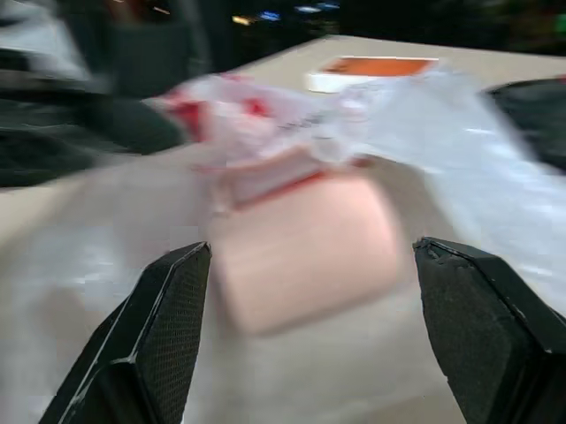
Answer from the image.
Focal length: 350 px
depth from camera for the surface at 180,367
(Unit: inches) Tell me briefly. From where the picture was taken, the surface at 180,367 is about 2.9 in away.
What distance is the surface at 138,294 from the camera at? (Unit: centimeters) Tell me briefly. Looking through the camera, the surface at 138,294 is about 6.9 cm away.
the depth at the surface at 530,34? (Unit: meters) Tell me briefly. The range from the camera to the surface at 530,34 is 0.839 m.
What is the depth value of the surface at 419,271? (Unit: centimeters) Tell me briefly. Measured from the camera, the surface at 419,271 is 9.6 cm away.
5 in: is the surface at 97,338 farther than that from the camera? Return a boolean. false
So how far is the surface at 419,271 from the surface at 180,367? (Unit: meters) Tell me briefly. The Euclidean distance from the surface at 419,271 to the surface at 180,367 measures 0.066 m.
